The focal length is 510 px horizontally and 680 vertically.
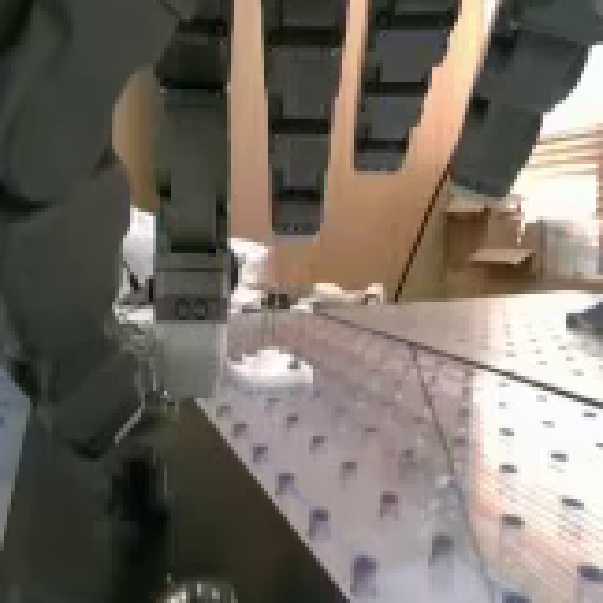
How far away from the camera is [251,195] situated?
273.1 centimetres

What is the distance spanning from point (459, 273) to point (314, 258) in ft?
3.295

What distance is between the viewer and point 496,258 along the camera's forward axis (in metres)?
2.921

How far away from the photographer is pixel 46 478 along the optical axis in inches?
5.91

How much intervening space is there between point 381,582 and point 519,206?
3.389 m

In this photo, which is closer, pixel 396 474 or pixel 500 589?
pixel 500 589

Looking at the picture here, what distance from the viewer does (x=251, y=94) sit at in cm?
270.2

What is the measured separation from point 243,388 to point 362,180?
291.8cm

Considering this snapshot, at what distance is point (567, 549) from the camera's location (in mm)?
136

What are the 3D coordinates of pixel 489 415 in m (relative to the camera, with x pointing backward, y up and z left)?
(-0.233, -0.039, -0.085)

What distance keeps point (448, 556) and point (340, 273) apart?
9.652 feet

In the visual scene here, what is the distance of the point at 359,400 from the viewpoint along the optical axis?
0.829ft

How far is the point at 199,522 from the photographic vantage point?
129 mm

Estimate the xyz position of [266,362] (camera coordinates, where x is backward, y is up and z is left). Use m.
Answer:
(-0.282, -0.026, 0.020)

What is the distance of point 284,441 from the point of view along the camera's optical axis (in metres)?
0.203

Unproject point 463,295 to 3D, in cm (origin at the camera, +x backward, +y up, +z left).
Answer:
(-330.3, 2.3, -102.3)

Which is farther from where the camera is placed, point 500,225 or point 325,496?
point 500,225

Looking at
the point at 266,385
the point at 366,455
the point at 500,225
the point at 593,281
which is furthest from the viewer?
the point at 500,225

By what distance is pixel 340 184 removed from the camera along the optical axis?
9.933 feet

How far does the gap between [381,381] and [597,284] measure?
2.733m

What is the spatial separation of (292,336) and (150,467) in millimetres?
270

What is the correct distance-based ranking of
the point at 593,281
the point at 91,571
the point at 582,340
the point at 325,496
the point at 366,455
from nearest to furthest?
the point at 91,571, the point at 325,496, the point at 366,455, the point at 582,340, the point at 593,281
